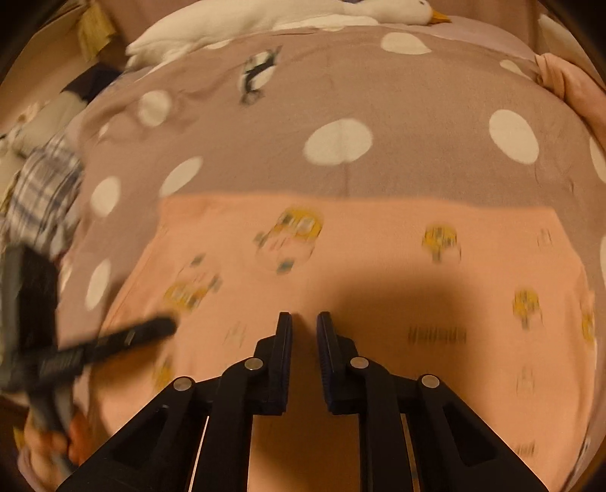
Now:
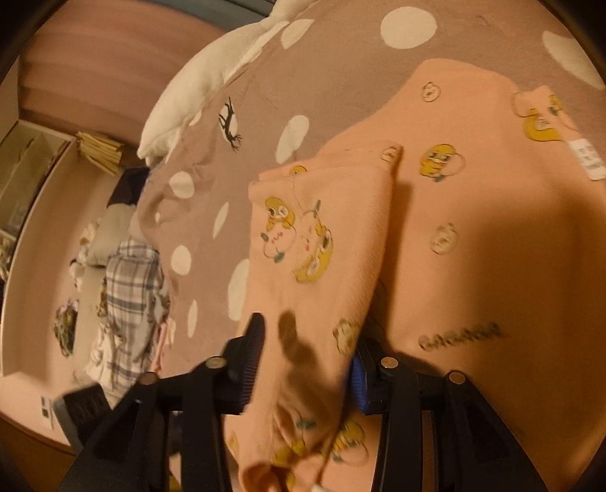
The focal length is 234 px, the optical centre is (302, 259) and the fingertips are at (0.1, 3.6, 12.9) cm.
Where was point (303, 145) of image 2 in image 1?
[358, 162]
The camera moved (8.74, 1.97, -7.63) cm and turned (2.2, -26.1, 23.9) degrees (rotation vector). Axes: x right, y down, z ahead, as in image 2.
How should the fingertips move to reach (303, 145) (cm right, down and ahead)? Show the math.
Match in image 1: (358, 162)
Lens distortion: small
With the camera's turn undone = (358, 162) rotated by (-2.2, 26.1, -23.9) degrees = (432, 113)
Shift in x = 432 - 303 = 129 px
Pixels from centre = 432 - 302 = 130 px
Depth = (focal length * move right - pixels from centre * move ahead) / shift = (234 * 8.74 - 130 * (-7.63)) / 129 = (2045.16 - (-991.9)) / 129 = 3037.06 / 129 = 23.5 cm
Right of the camera ≈ 0.1 cm
Down from the camera ≈ -12.6 cm
Offset = (right, down, depth) - fingertips = (0.1, -12.6, 23.5) - (0.1, 3.6, 12.9) = (0.0, -16.2, 10.6) cm
Between the fingers? no
